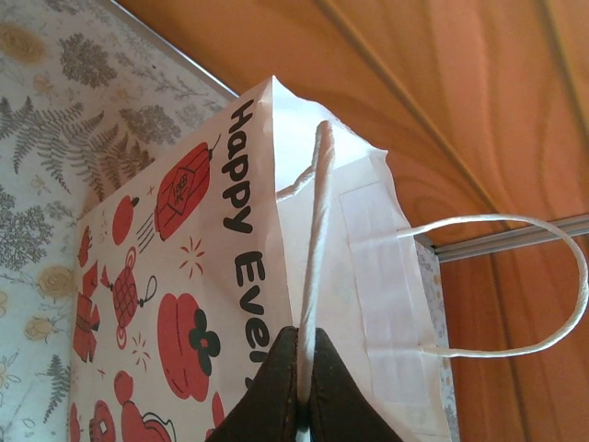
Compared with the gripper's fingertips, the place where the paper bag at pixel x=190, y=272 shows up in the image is higher.
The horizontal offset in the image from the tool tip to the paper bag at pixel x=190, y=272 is 0.05 m to the left.
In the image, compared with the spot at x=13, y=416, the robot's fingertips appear higher.
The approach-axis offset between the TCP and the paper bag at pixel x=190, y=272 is 0.07 m.
